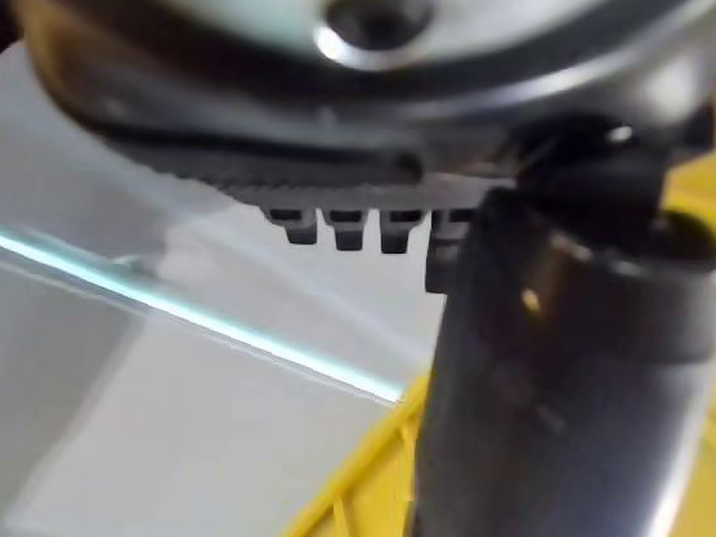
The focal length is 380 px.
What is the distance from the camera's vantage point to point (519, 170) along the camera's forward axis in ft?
0.16

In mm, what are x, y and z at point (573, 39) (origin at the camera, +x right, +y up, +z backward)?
(23, 24, -41)

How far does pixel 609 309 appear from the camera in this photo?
3.8 centimetres

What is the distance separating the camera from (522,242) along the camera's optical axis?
4.4 centimetres

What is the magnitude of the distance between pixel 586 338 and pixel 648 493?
18 mm

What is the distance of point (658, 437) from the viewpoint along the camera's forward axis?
0.04 meters

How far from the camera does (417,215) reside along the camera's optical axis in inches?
3.57

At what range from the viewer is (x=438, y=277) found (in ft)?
0.34

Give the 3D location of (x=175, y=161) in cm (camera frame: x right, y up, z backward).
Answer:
(-2.4, 1.4, -5.3)

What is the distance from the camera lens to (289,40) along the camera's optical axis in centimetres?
4.4

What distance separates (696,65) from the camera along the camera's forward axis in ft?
0.14

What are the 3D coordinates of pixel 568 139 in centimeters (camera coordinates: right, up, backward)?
(2.5, 1.5, -4.5)

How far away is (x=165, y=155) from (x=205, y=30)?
0.052ft

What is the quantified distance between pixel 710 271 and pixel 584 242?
0.039 feet

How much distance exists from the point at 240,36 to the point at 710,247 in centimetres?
5.5

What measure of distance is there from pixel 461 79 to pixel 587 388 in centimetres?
3.6

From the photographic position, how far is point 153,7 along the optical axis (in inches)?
1.73
